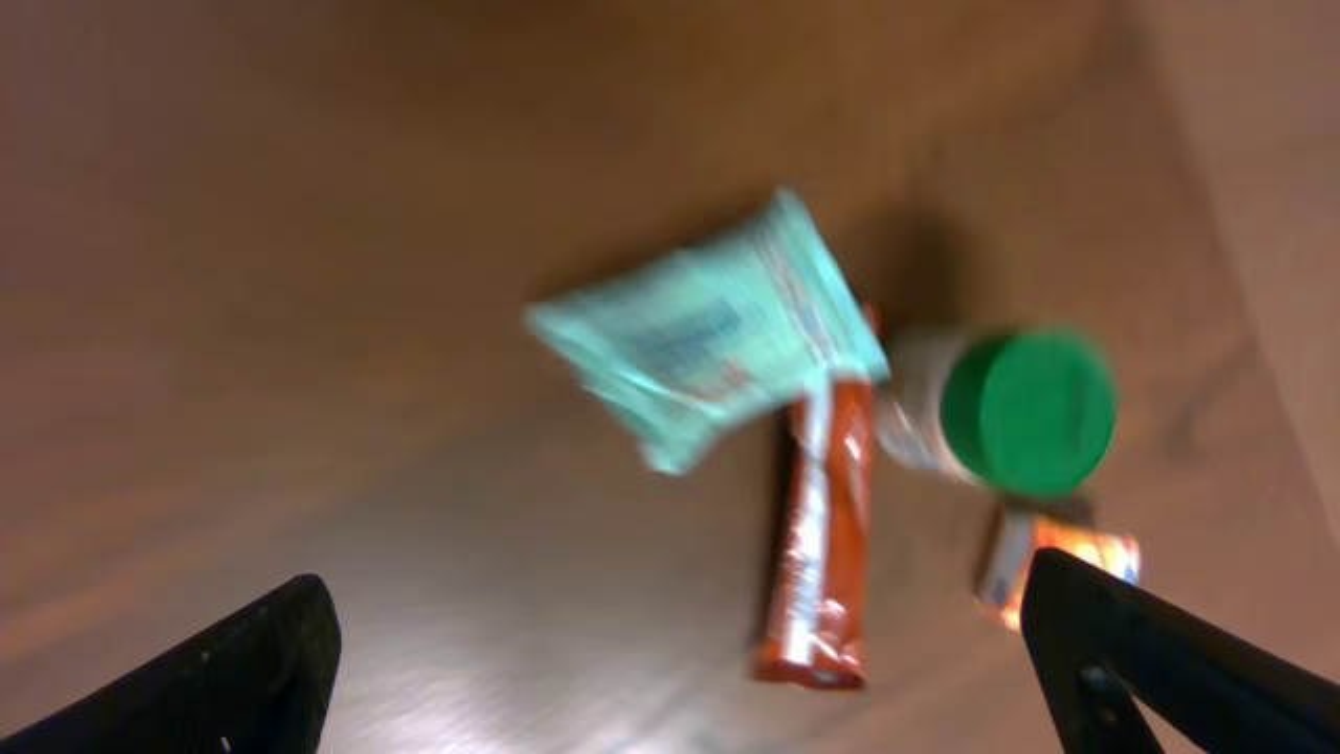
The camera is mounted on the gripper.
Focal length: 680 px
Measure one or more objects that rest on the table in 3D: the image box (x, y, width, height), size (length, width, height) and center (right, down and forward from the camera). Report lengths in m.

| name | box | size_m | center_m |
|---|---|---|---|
| green-capped bottle | [875, 329, 241, 167] | [0.066, 0.063, 0.086] | [0.133, 0.013, 0.302] |

